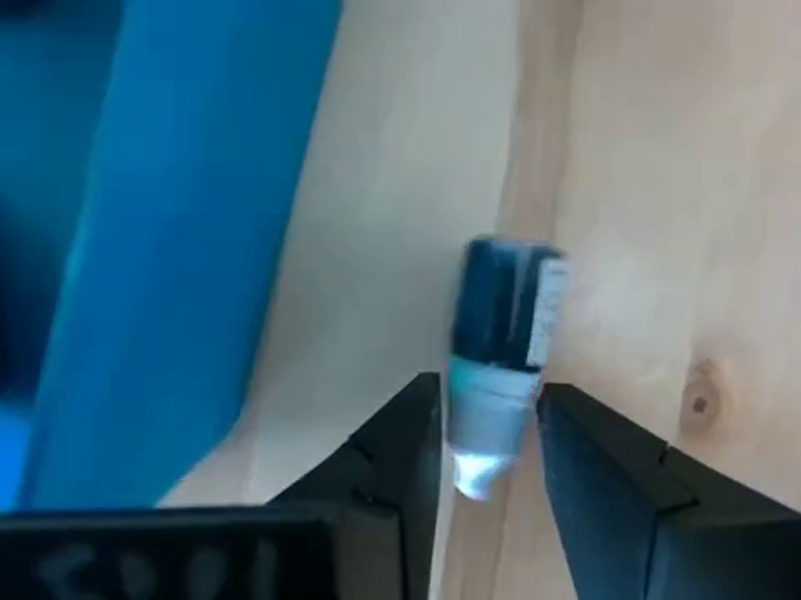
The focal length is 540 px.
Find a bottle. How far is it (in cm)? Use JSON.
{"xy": [513, 285], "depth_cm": 9.9}
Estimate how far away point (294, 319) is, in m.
0.116
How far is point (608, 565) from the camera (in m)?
0.073
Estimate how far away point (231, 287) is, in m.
0.092
